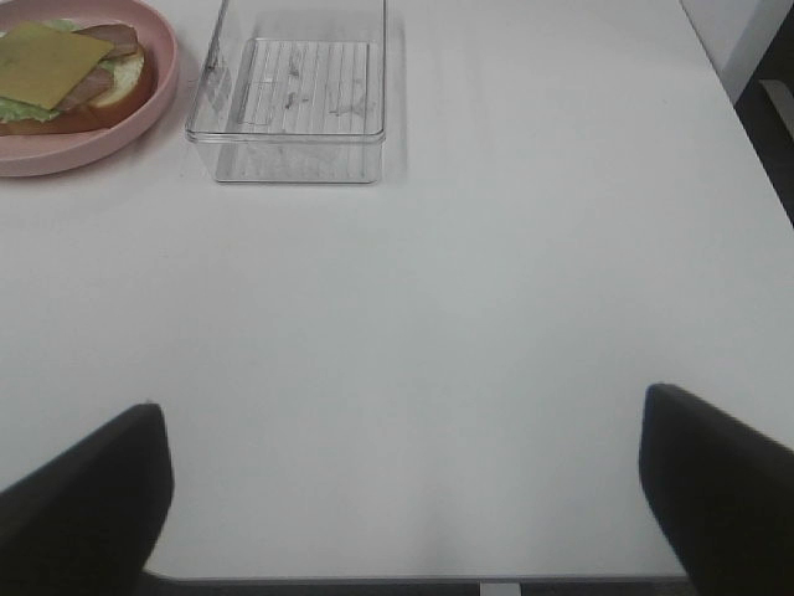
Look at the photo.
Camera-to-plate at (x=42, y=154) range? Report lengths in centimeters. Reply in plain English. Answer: The plate is at a depth of 42.3 cm.
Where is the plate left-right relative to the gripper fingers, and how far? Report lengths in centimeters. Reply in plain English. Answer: In the left-right direction, the plate is displaced from the claw by 23.3 cm to the left.
